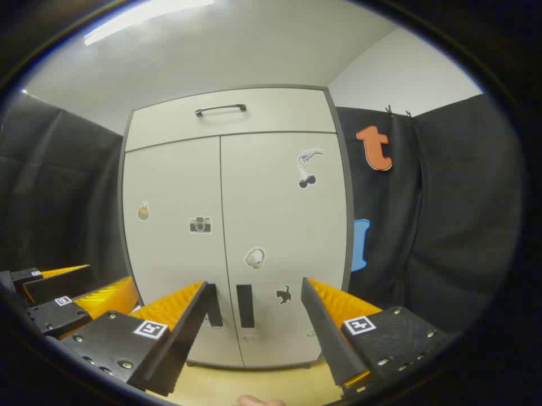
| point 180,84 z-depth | 157 cm. |
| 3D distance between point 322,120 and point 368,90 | 152 cm. |
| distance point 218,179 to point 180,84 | 225 cm. |
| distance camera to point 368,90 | 121 cm. |
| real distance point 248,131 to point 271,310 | 45 cm. |
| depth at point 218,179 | 35 cm. |
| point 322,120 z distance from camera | 38 cm. |
